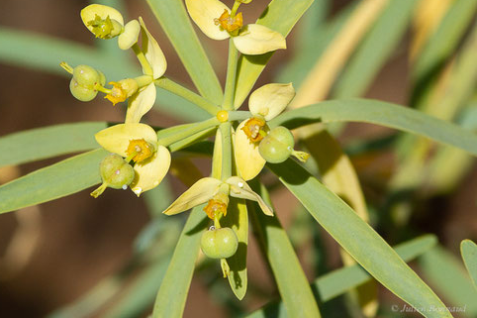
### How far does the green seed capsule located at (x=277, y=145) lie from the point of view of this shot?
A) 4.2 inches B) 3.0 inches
A)

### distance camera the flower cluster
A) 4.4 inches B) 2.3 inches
A)

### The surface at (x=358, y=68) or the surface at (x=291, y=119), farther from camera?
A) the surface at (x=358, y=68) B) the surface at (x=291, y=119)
A)

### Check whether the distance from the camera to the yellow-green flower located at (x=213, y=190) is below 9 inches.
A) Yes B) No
A)

